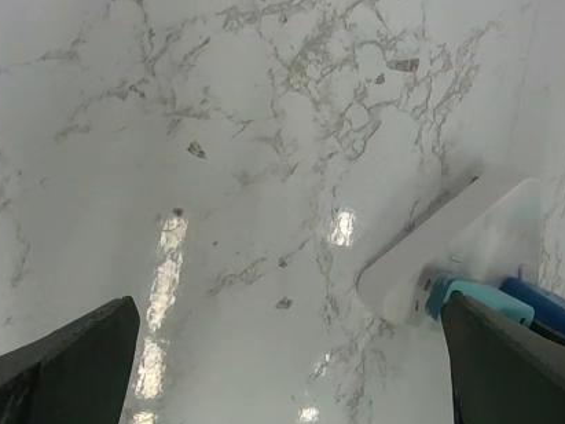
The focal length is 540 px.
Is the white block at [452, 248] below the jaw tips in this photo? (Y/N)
N.
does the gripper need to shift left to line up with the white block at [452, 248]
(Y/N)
N
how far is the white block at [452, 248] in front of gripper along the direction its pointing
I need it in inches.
The along-axis distance from the fingertips to the white block at [452, 248] works out to 5in.
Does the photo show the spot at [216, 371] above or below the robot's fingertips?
The spot at [216, 371] appears below the robot's fingertips in the photo.
